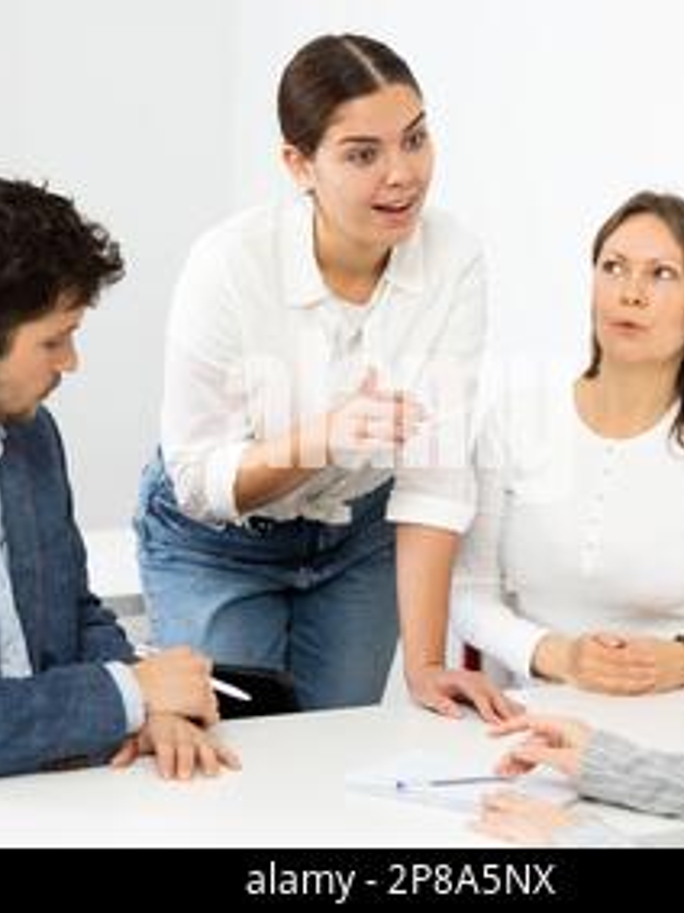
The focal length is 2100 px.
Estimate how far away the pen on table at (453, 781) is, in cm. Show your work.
Edges: (394, 785), (508, 778)
Real size ≈ 11.4 cm
Size in pixels = √((508 - 394)² + (785 - 778)²) = 114 px
Depth = focal length · real size / size in pixels = 2100 · 11.4 / 114 = 210.0 cm
